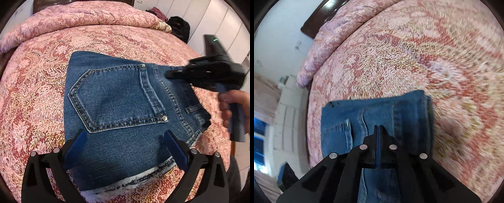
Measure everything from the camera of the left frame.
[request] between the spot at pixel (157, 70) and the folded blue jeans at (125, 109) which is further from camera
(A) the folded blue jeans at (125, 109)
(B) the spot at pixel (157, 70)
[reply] (B)
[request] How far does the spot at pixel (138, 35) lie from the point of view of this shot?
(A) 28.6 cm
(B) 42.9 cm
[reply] (B)
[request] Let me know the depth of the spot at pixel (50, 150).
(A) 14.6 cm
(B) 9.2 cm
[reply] (B)
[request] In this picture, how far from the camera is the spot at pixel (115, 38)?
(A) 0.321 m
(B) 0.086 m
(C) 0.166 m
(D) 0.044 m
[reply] (A)
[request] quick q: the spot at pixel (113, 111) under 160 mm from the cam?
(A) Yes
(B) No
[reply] (A)
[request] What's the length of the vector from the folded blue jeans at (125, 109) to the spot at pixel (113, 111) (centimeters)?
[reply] 1.7 cm
